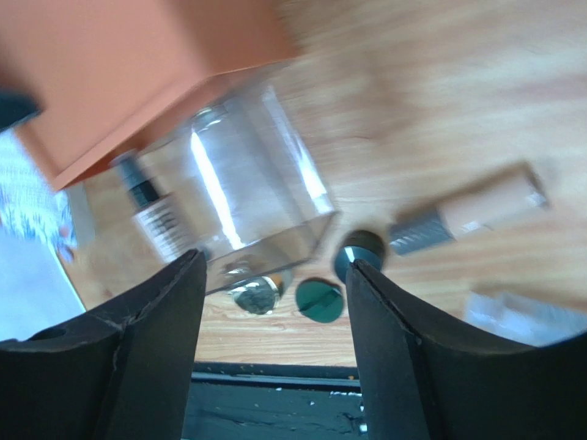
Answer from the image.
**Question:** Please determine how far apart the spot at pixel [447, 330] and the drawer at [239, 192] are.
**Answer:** 33.6 centimetres

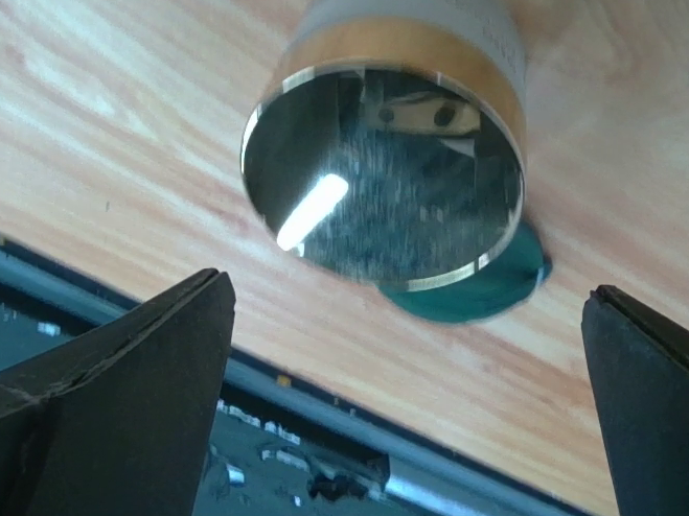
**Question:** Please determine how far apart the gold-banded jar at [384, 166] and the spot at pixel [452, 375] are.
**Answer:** 13.9 centimetres

